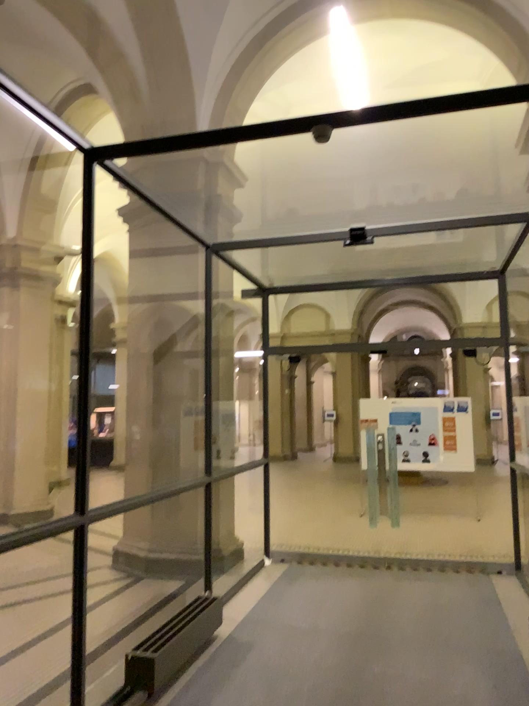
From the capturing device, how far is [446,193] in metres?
3.92

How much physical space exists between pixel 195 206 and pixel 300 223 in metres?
0.81

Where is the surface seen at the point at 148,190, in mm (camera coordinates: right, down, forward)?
(-756, -1022, 3867)

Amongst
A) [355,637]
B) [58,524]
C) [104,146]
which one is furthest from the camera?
[355,637]

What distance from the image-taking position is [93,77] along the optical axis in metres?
2.61

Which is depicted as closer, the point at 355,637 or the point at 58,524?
the point at 58,524

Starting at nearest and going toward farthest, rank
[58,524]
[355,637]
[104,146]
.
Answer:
[58,524] → [104,146] → [355,637]

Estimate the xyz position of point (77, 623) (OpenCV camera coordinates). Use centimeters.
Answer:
(-97, 145, 307)

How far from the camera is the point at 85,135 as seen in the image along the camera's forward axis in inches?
127

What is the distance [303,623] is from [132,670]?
5.43ft

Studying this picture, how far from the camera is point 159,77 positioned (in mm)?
2699

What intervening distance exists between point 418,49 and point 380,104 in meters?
0.44

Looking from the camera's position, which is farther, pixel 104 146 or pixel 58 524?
pixel 104 146

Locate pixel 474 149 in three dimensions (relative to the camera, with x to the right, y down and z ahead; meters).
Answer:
(1.25, -1.17, 3.48)

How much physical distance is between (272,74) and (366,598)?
4145mm

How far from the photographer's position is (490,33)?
242 cm

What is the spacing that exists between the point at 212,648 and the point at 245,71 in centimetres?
384

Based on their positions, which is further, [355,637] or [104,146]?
[355,637]

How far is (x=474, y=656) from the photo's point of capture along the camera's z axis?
408 cm

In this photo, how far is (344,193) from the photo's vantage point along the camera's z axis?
3.94 meters

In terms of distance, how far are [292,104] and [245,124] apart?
0.90 feet

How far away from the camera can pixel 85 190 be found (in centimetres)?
338

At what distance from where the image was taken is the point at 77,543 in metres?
3.12
